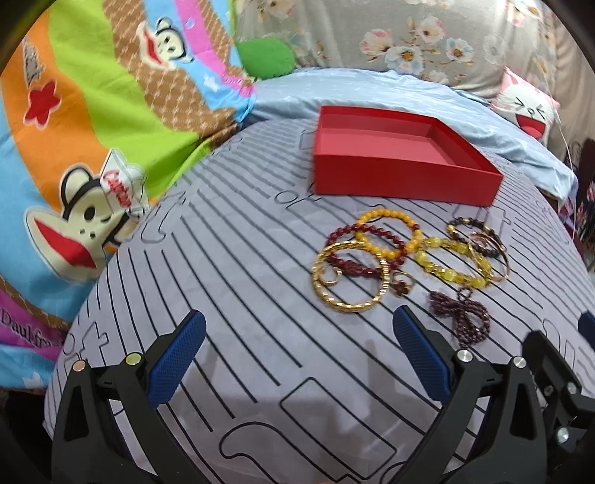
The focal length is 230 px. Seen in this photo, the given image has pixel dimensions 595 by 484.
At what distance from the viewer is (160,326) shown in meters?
0.151

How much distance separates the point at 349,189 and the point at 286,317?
15.2 centimetres

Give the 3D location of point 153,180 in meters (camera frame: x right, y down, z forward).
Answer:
(-0.244, -0.105, 0.323)

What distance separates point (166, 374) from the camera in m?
0.066

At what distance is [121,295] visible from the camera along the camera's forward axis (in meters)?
0.170

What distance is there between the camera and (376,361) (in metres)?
0.128

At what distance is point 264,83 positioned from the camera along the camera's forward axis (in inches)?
29.79

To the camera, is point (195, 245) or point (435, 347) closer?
point (435, 347)

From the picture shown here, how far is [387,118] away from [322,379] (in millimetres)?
431

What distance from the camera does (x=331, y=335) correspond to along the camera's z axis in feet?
0.476

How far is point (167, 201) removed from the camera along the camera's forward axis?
270 millimetres

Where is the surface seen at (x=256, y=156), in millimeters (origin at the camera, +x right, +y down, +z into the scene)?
(-64, -135, 340)

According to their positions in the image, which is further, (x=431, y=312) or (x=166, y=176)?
(x=166, y=176)

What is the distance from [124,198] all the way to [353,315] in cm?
35.3

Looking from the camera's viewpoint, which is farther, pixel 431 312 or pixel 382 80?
pixel 382 80

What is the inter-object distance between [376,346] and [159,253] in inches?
8.49

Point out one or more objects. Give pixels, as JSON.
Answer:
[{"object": "cartoon blanket", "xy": [74, 130]}]

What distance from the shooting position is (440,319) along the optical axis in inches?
5.58
